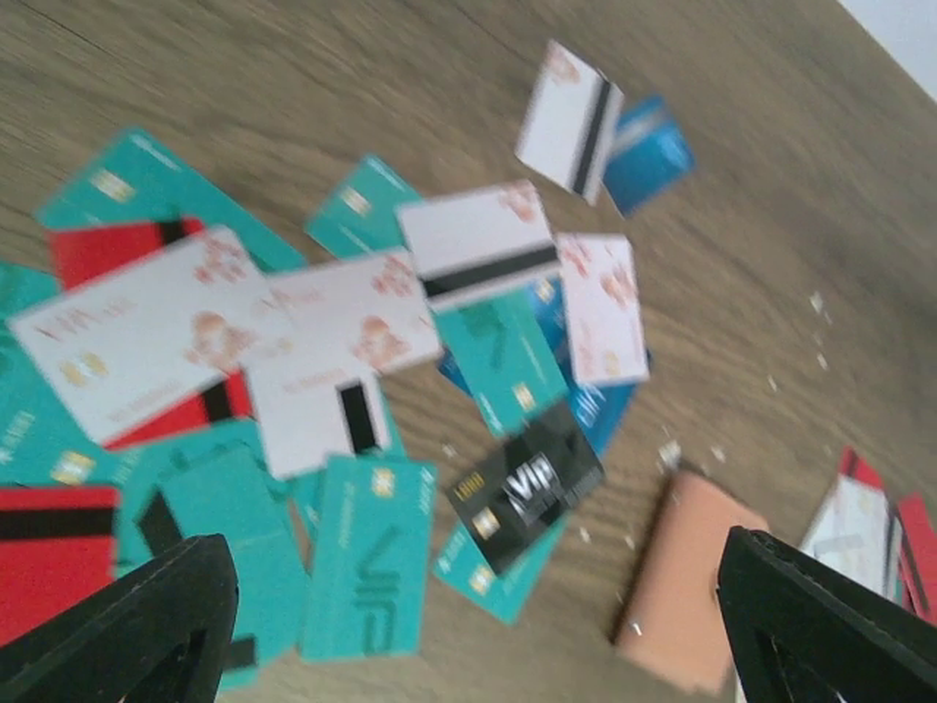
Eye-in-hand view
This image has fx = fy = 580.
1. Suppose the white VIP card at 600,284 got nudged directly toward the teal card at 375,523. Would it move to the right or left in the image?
Left.
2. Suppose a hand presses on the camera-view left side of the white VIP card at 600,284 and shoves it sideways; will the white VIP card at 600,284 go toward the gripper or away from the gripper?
Away from the gripper.
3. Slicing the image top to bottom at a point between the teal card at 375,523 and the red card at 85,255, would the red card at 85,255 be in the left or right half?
Left.
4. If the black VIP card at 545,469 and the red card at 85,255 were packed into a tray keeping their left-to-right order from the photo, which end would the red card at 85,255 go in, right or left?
Left.
